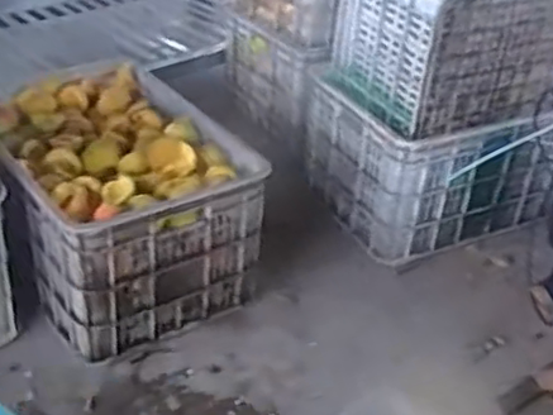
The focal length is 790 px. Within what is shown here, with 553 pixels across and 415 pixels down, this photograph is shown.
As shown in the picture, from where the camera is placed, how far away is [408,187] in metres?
1.48

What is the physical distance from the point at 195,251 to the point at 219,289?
123mm

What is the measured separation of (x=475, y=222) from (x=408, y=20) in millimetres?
463

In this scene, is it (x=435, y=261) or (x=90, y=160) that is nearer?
(x=90, y=160)

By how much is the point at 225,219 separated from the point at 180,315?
195 millimetres

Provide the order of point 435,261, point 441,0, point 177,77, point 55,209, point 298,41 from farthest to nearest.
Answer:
1. point 177,77
2. point 298,41
3. point 435,261
4. point 441,0
5. point 55,209

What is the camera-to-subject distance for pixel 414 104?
1481 mm

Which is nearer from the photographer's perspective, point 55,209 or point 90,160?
point 55,209

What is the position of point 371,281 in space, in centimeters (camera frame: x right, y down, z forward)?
(18.1, 14.1, 149.9)

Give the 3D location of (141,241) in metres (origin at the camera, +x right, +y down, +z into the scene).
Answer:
(-0.207, 0.051, 1.196)

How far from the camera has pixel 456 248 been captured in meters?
1.66

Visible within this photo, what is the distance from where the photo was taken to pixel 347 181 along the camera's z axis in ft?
5.39

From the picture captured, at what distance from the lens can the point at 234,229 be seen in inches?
51.88

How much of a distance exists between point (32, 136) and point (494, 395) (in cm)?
92.1

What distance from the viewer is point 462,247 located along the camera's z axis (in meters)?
1.67

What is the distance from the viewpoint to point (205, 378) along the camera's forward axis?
51.00 inches

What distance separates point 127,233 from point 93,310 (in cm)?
14.9

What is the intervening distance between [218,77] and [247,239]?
2.742 ft

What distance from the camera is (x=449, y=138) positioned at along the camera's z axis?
1.46 m

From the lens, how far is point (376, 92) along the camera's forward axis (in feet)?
5.12

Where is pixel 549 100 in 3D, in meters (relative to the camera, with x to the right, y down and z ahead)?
(0.584, -0.229, 1.687)

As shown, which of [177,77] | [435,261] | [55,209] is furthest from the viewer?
[177,77]

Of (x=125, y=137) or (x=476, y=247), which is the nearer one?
(x=125, y=137)
